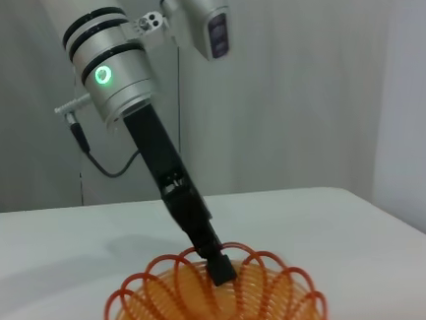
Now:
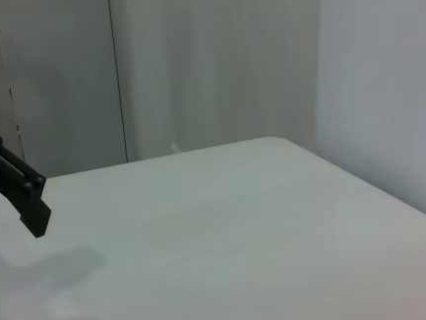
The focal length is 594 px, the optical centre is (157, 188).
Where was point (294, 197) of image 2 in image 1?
[350, 236]
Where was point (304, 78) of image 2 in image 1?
[365, 134]
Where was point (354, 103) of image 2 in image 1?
[412, 159]
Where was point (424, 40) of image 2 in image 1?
out of view
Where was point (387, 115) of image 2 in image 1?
out of view
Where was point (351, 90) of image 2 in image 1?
[410, 146]
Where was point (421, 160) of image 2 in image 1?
out of view
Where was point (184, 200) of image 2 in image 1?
[246, 229]
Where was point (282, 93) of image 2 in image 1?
[343, 147]
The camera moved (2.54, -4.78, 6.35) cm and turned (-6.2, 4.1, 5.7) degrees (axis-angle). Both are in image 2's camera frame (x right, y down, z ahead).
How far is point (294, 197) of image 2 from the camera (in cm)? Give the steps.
In image 1: (350, 236)
Lens distortion: small
Corrected for the turn = (350, 236) rotated by (6.2, -4.1, -5.7) degrees = (304, 154)
Shift in y = 154 - 197 = -43 px
Pixels from centre = 154 - 188 = -34 px
Depth = (focal length * move down - pixels from centre * move ahead) / shift = (594 * (-4.78) - (-34) * 6.35) / (-43) = (-2839.32 - (-215.9)) / (-43) = -2623.42 / (-43) = 61.0 cm
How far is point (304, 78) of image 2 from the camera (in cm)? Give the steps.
In image 1: (365, 134)
Lens distortion: small
Corrected for the turn = (365, 134) rotated by (6.2, -4.1, -5.7) degrees = (312, 52)
Shift in y = 52 - 78 = -26 px
Pixels from centre = 52 - 188 = -136 px
Depth = (focal length * move down - pixels from centre * move ahead) / shift = (594 * (-4.78) - (-136) * 6.35) / (-26) = (-2839.32 - (-863.6)) / (-26) = -1975.72 / (-26) = 76.0 cm
